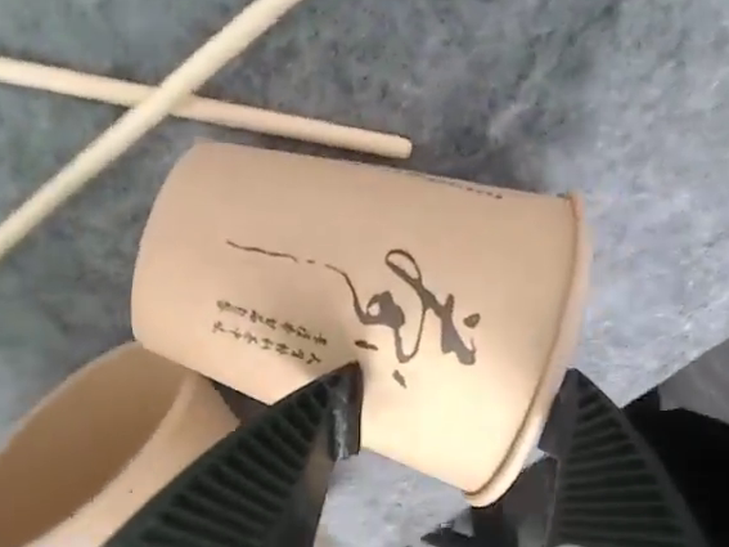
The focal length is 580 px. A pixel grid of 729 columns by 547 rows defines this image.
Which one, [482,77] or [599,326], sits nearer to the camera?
[482,77]

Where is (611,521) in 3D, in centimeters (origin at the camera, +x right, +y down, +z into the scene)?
(3.6, 3.6, 8.3)

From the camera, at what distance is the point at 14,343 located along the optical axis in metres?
0.192

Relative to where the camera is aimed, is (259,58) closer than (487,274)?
No

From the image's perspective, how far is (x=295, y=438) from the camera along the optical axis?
0.340ft

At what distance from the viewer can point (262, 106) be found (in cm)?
15.3

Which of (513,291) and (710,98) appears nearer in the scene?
(513,291)

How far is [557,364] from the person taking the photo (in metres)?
0.114

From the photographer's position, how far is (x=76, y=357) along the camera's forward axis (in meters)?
0.192

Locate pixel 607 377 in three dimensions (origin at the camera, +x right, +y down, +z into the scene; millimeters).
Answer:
(76, 33, 178)

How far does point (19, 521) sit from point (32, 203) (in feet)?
0.282

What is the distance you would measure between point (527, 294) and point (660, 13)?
0.078m

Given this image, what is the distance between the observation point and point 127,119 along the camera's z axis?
150 mm

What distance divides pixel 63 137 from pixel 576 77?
0.444ft

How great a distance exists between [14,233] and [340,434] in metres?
0.117

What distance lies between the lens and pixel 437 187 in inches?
5.21

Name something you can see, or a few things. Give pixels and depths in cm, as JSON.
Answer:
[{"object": "paper cup", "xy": [355, 299], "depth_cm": 12.8}]

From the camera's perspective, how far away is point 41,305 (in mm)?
185
